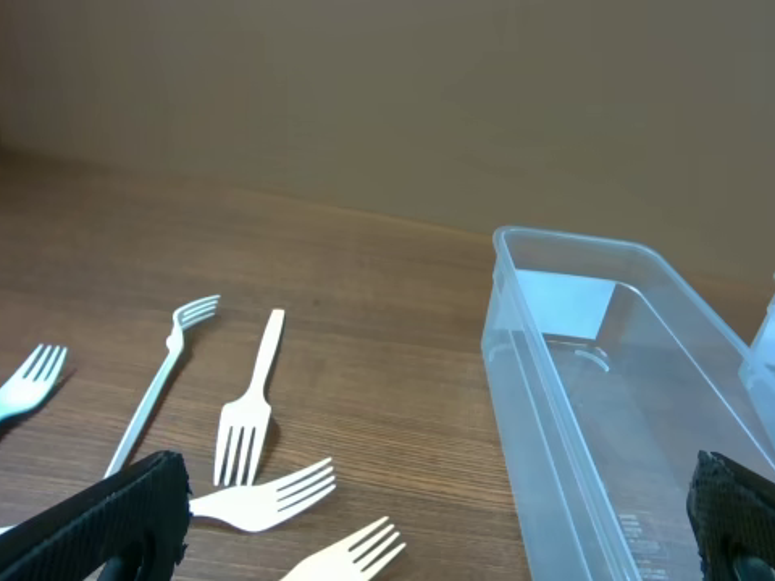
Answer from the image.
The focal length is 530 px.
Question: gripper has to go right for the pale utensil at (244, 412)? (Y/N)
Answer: N

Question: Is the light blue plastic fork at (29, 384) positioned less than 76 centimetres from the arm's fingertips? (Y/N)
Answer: Y

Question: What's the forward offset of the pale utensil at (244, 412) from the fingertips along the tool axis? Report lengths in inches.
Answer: 7.2 inches

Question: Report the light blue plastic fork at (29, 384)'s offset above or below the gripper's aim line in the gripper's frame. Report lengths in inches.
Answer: down by 4.5 inches

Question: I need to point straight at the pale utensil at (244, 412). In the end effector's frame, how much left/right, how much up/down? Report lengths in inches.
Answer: left by 4.7 inches, down by 5.2 inches

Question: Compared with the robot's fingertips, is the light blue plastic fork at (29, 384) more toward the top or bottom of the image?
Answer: top

